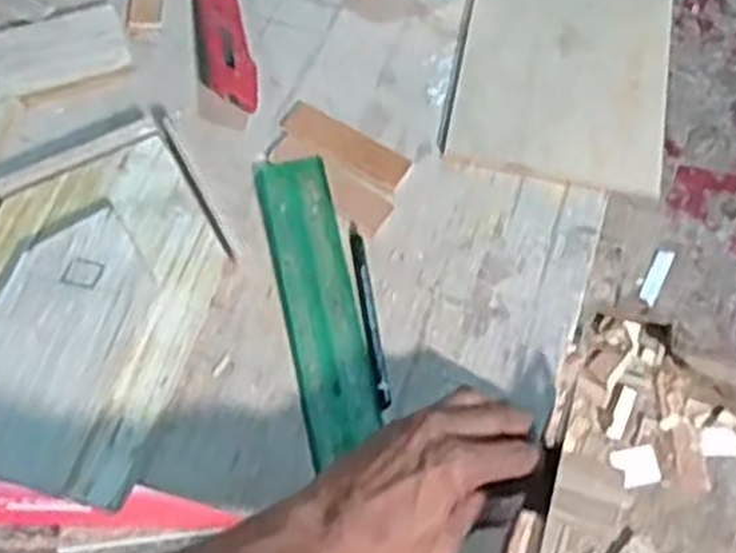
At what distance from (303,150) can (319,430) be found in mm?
198

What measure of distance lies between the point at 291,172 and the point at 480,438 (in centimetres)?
23.2

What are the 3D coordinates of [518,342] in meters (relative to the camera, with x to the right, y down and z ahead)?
(0.101, 0.043, 0.609)

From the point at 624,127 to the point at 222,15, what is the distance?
0.310 meters

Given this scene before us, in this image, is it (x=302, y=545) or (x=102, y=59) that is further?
(x=102, y=59)

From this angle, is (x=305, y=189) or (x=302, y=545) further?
(x=305, y=189)

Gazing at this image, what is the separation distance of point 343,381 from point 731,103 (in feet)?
3.476

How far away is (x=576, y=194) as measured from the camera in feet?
2.134

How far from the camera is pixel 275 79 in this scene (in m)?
0.684

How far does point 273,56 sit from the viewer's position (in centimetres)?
69.2

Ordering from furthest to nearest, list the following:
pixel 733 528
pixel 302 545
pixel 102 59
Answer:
pixel 733 528 > pixel 102 59 > pixel 302 545

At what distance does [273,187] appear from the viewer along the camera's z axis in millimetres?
644

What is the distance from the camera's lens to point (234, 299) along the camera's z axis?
2.036 feet

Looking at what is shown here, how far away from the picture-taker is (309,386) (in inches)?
23.50

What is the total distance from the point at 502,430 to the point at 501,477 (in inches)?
1.08

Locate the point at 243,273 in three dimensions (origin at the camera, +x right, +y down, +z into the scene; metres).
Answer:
(-0.080, -0.003, 0.626)

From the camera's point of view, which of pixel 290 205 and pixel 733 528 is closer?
pixel 290 205

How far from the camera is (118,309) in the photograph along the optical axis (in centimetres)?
58.3

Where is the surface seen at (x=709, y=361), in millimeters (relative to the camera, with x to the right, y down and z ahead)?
(474, 118, 1246)

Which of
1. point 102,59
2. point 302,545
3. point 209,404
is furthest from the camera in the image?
point 102,59

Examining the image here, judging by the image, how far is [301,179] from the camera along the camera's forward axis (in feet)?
2.115

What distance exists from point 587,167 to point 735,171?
2.690 feet

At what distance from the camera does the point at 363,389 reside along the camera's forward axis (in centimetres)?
59.6
